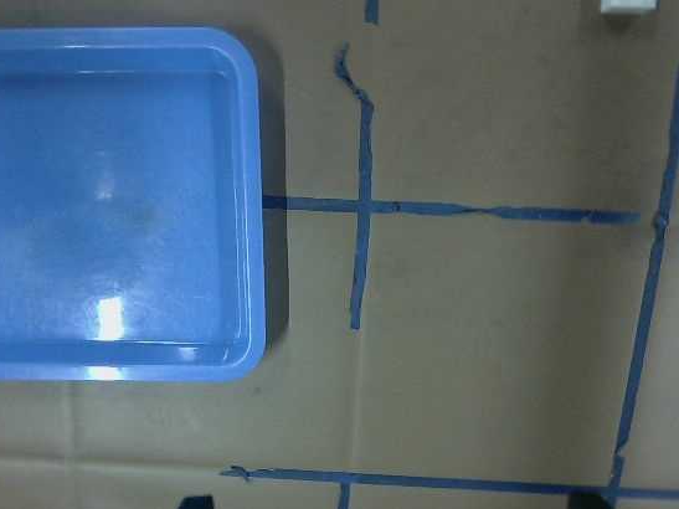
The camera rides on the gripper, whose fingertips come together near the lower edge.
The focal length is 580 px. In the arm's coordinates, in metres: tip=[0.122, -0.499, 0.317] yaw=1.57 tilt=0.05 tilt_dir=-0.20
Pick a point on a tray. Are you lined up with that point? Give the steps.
Tray: at (103, 199)
Spot straight below the gripper: (364, 304)
Gap right in the image ≈ -0.208 m
Gap up in the image ≈ 0.090 m
Image right, in the arm's axes = (cos(yaw), sin(yaw)) = (cos(1.57), sin(1.57)) = (0.001, 1.000)
Image up, in the arm's axes = (-sin(yaw), cos(yaw)) = (-1.000, 0.001)
Move = gap right × image right + gap up × image up = -0.208 × (0.001, 1.000) + 0.090 × (-1.000, 0.001) = (-0.090, -0.208) m
New position = tip + move = (0.122, -0.499) + (-0.090, -0.208) = (0.032, -0.707) m
Distance to move = √((-0.090)² + (-0.208)²) = 0.227 m
Lined up (within 0.02 m)? 0.227 ≥ 0.02, so no
